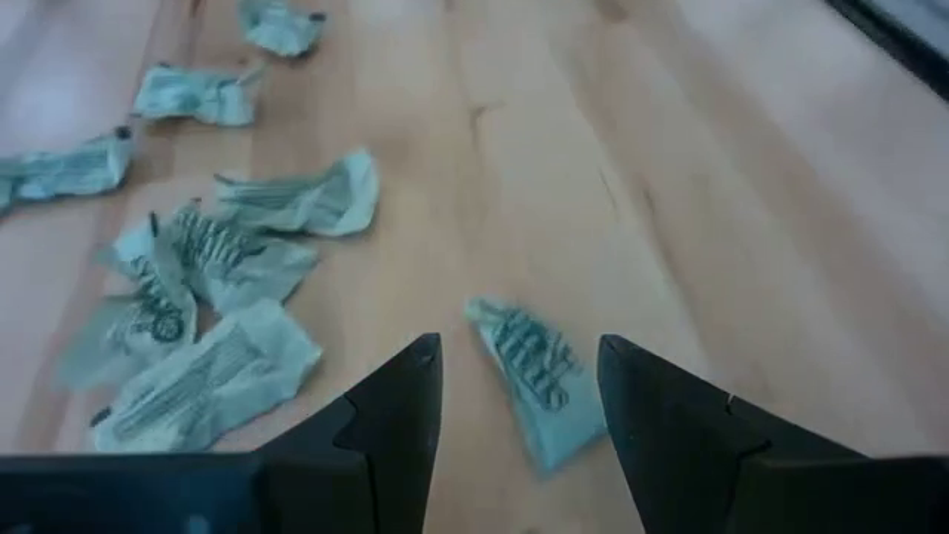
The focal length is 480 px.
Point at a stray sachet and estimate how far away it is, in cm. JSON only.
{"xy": [555, 395], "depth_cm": 12.0}
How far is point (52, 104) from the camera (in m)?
0.21
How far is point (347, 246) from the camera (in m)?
0.16
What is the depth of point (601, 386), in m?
0.10
